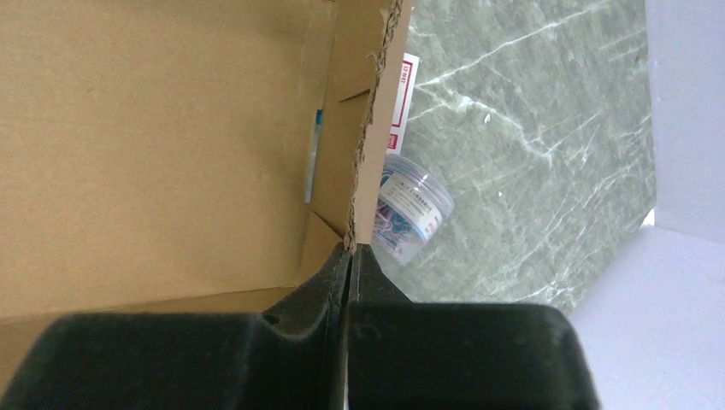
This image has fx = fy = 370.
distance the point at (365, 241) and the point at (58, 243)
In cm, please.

15.3 cm

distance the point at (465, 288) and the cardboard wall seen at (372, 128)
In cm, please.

28.0 cm

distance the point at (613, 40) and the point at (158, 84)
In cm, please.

42.9 cm

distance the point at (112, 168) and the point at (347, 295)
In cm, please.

15.1 cm

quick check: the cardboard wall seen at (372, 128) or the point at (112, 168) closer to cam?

the cardboard wall seen at (372, 128)

